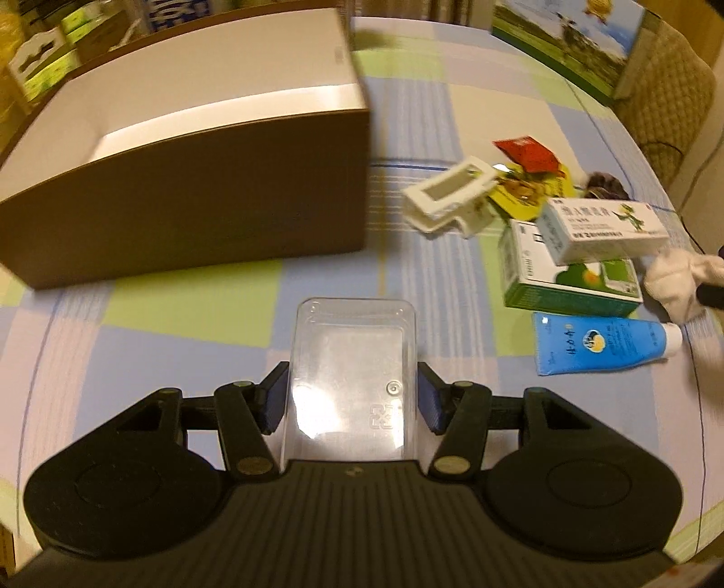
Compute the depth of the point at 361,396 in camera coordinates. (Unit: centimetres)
It's roughly 13 cm from the lens.

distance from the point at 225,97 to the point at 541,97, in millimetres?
Roughly 419 mm in a straight line.

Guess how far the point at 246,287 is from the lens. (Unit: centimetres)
It's 23 cm away.

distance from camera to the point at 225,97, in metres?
Maybe 0.34 m.

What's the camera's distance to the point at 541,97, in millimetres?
It's 363 mm away.

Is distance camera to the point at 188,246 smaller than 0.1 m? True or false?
false

